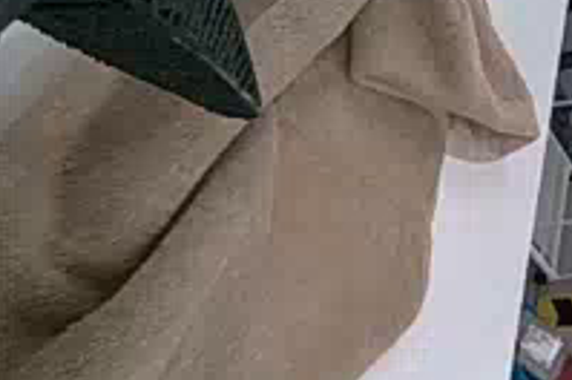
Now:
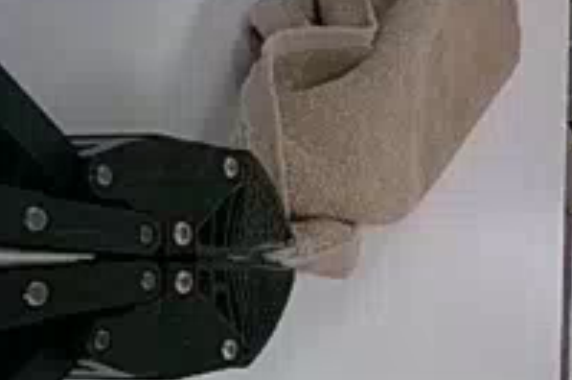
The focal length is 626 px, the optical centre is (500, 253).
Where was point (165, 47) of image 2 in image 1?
out of view
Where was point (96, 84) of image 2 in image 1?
out of view
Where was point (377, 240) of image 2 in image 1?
out of view
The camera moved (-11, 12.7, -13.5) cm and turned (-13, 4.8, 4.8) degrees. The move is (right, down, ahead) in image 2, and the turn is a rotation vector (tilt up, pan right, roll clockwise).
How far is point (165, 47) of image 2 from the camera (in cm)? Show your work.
In image 1: out of view, so can't triangulate
Estimated depth ≈ 24.8 cm
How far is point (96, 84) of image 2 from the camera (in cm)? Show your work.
In image 1: out of view, so can't triangulate
Estimated depth ≈ 22.2 cm
